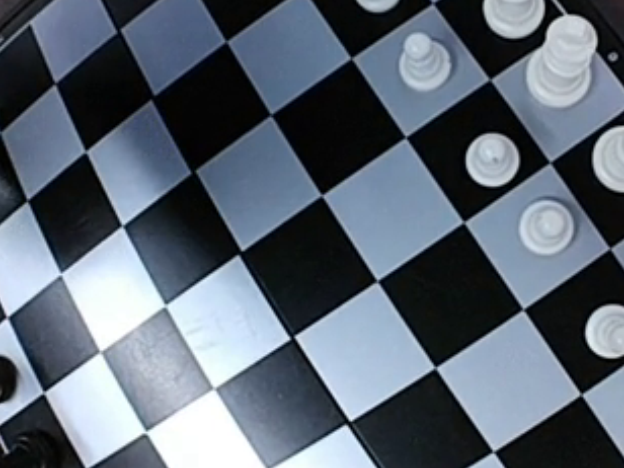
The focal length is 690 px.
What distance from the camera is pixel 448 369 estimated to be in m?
0.20

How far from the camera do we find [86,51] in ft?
0.79

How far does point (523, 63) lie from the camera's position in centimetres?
19.8

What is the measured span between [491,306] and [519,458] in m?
0.05

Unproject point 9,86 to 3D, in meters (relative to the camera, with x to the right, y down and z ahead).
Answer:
(-0.121, -0.055, 0.251)

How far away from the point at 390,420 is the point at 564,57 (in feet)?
0.39

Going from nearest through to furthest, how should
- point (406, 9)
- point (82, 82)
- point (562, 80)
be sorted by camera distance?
point (562, 80) < point (406, 9) < point (82, 82)

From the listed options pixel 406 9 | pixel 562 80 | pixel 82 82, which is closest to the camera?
pixel 562 80

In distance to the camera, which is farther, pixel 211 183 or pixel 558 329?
pixel 211 183

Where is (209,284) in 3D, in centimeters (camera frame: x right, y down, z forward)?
(-3.3, 1.6, 22.2)

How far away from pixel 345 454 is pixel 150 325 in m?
0.08

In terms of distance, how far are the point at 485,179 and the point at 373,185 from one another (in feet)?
0.11

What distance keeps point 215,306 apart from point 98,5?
0.396 ft

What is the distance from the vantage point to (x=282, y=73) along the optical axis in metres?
0.22

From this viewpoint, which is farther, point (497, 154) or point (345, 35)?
point (345, 35)

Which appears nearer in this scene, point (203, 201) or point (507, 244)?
point (507, 244)

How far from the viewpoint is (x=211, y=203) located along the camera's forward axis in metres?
0.22

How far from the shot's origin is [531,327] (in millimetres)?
194

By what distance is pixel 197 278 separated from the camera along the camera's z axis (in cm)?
22.3

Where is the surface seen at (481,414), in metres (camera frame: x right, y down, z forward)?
(0.049, 0.054, 0.197)

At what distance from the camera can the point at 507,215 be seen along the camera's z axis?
0.20 m

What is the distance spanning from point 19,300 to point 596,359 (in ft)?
0.66

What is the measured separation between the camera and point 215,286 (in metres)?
0.22
